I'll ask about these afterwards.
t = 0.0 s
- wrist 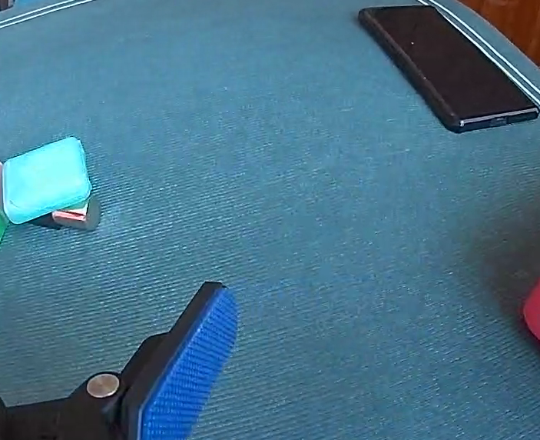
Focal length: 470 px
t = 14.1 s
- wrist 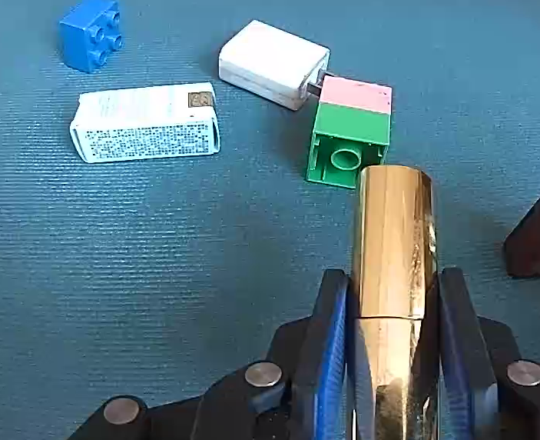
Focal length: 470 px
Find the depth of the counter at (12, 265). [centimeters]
17.9 cm.
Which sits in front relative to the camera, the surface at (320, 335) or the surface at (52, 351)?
The surface at (320, 335).
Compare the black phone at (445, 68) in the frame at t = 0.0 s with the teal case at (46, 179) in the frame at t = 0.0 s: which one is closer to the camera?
The teal case.
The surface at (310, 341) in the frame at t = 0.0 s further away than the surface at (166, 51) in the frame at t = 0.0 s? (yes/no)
No.
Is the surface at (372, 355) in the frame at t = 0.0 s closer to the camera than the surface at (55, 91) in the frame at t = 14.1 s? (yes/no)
Yes.
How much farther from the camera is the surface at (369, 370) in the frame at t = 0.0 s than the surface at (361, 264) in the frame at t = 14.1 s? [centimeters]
7.6 cm.
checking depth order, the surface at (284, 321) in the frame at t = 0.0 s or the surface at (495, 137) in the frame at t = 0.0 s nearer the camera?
The surface at (284, 321) in the frame at t = 0.0 s.
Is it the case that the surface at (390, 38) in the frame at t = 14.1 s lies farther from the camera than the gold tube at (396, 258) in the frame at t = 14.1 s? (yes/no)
Yes.
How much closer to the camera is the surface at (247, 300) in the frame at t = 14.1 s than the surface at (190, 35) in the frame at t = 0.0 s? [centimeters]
19.9 cm.
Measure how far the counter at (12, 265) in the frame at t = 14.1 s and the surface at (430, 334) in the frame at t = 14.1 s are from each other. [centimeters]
16.5 cm.
